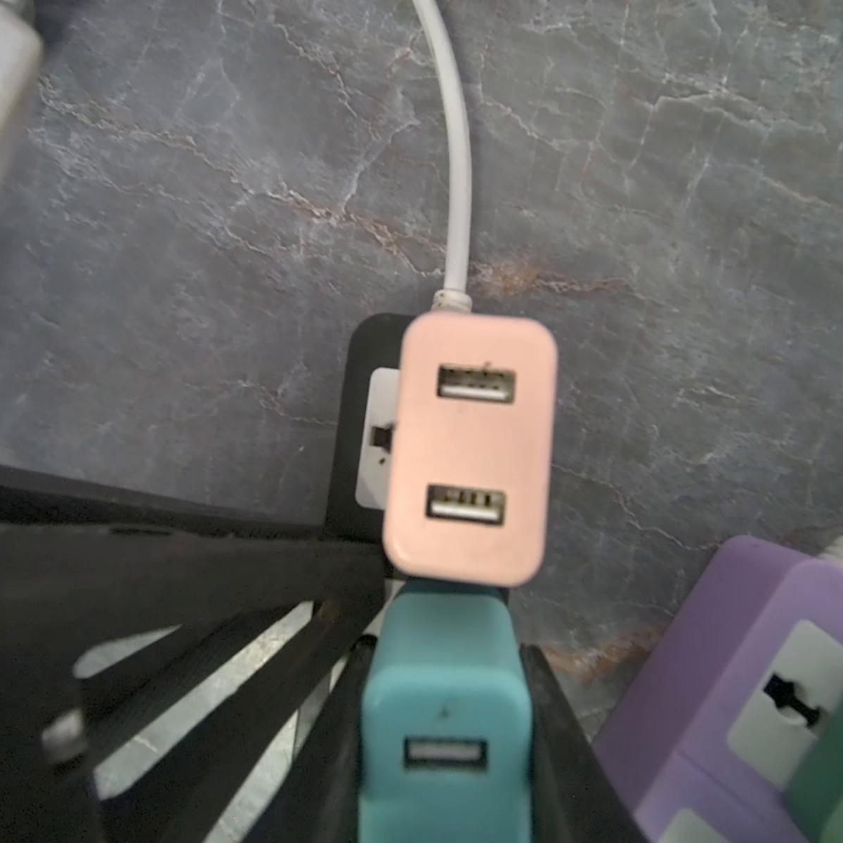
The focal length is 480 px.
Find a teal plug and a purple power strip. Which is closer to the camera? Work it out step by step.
Teal plug: pixel (445, 788), depth ≈ 7.0 cm
Purple power strip: pixel (669, 762), depth ≈ 11.1 cm
Comparison: 7.0 < 11.1
Closer to the camera: teal plug
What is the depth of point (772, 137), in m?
0.16
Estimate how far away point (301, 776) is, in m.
0.06
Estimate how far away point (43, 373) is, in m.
0.16
